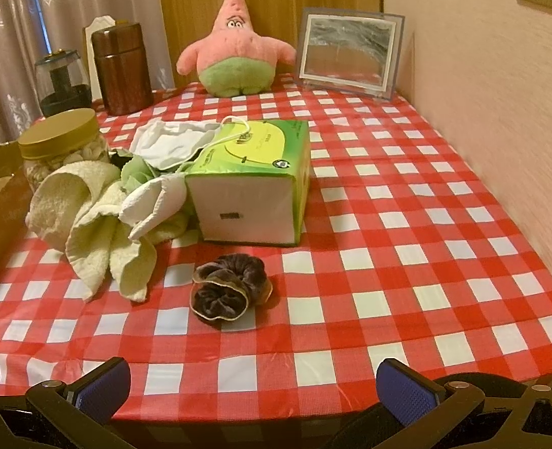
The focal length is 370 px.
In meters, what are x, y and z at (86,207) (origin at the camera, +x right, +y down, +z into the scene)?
(-0.179, -0.020, 0.329)

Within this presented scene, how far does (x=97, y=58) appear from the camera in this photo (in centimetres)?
67.4

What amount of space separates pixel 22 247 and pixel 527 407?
490 mm

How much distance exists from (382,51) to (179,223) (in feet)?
1.686

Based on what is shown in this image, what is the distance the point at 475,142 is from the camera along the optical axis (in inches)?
18.28

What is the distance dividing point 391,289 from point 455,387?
230mm

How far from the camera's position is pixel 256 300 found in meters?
0.284

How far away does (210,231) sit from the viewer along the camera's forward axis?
355 millimetres

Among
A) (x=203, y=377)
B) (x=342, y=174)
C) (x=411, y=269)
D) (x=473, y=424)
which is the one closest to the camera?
(x=473, y=424)

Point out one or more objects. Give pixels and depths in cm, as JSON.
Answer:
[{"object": "red checked tablecloth", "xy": [406, 234], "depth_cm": 36.4}, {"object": "green tissue box", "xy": [254, 183], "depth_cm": 31.7}, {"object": "dark scrunchie", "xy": [229, 292], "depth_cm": 28.1}, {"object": "pink plush", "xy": [235, 52], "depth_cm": 67.5}]

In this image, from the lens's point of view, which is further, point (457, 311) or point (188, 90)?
point (188, 90)

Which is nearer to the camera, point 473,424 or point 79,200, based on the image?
point 473,424

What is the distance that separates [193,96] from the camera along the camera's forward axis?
2.495 ft

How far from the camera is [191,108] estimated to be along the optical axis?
70.3 cm

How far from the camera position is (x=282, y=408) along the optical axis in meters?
0.224

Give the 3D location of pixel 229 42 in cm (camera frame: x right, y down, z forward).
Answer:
(-8.4, -35.5, 67.2)

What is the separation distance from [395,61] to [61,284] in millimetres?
640

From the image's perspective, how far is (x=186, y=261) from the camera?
347mm
